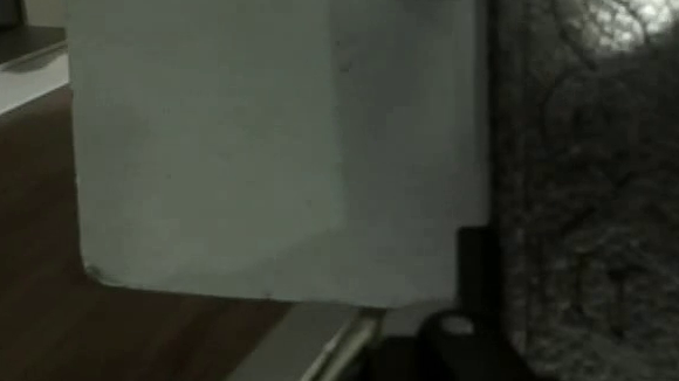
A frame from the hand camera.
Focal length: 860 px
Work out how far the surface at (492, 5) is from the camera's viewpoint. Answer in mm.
I'd estimate 151 mm.

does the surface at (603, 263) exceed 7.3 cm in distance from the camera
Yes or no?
yes

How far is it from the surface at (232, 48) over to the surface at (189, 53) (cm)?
It comes to 1.1 cm.

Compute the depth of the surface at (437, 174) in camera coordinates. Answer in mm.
Depth: 189 mm.

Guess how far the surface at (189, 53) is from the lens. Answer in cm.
It's 20.6 cm away.

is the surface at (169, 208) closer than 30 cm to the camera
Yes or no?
yes

